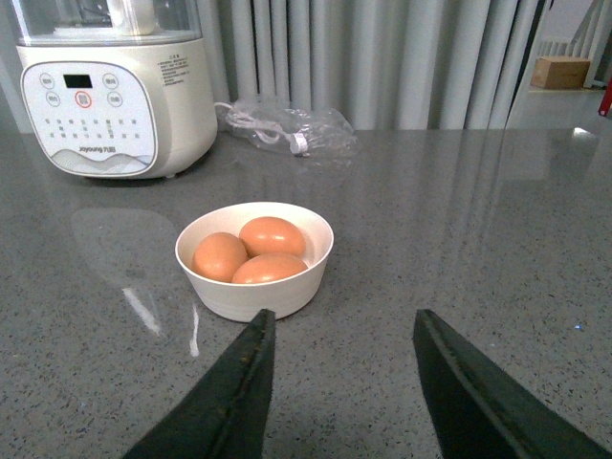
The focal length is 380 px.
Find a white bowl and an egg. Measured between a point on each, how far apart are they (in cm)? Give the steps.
White bowl: at (236, 301), depth: about 25.6 cm
Egg: at (269, 267), depth: about 26.4 cm
Gap across the image: about 3.1 cm
Depth gap = 26.4 - 25.6 = 0.8 cm
Straight-line distance = sqrt(gap across the image^2 + depth gap^2) = sqrt(3.1^2 + 0.8^2) = 3.2 cm
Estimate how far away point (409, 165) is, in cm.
56.2
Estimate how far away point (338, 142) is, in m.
0.59
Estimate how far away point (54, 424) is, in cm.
21.2
